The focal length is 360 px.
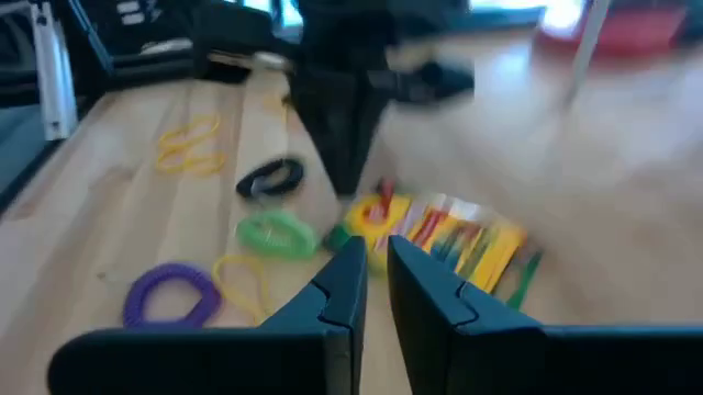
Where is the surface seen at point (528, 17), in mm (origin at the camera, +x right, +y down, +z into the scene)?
(243, -245, 482)

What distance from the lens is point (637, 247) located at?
0.20 meters

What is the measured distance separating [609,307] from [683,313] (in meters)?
0.03

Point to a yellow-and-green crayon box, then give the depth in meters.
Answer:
(446, 237), 0.220 meters

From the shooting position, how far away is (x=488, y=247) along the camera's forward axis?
0.21 metres

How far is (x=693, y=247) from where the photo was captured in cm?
19.7

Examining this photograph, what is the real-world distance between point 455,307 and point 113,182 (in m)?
0.33

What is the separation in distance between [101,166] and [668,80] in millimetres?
531

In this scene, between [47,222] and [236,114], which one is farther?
[236,114]

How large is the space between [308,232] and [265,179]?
0.236ft

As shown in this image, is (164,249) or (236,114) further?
(236,114)

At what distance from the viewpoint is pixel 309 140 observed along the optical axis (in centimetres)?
32.0

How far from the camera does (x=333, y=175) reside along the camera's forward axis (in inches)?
8.90

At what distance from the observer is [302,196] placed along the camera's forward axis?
0.868 feet

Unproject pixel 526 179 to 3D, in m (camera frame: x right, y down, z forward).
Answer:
(0.125, -0.012, 0.252)

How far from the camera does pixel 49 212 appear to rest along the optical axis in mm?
285

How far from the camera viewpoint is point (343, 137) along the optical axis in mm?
222

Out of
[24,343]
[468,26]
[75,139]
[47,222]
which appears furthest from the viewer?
[468,26]
